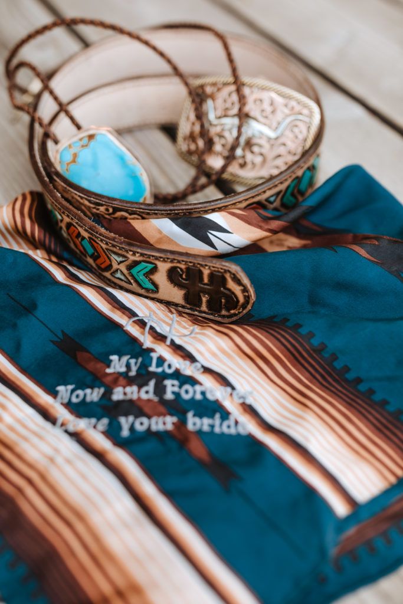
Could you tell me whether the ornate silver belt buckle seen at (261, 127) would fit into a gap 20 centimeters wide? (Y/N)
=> Y.
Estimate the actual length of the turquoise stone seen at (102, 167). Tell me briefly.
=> Looks like 6 centimeters.
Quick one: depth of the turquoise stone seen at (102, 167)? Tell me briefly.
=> 45 centimeters, roughly.
